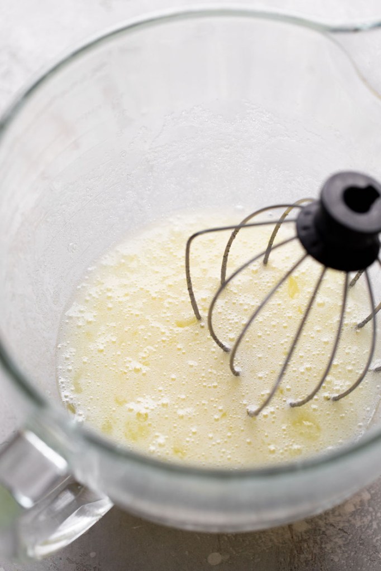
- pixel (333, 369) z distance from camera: 56.3 cm
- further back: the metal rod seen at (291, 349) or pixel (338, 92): pixel (338, 92)
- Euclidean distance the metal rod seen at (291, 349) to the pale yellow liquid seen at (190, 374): 8.6 cm
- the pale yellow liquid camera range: 55.1 cm
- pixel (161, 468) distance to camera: 41.7 cm
